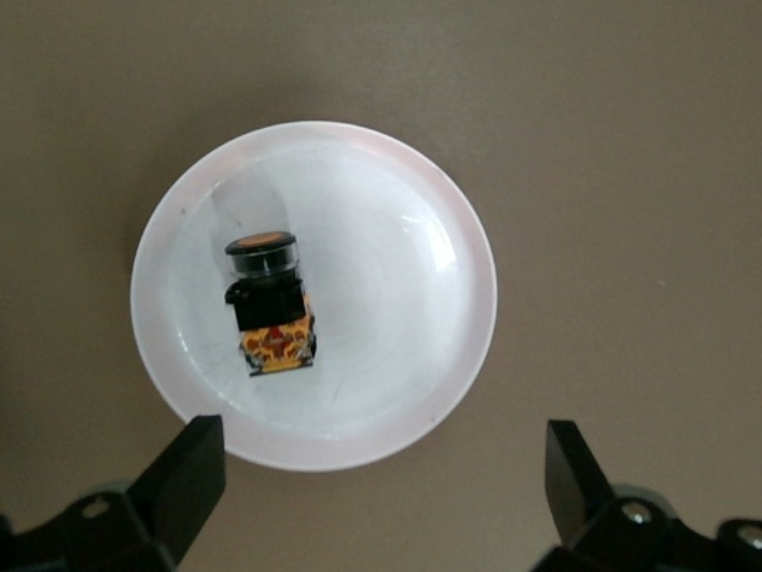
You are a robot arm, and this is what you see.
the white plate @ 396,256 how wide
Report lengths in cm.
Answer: 18.2 cm
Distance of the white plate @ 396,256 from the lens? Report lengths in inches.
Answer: 11.4 in
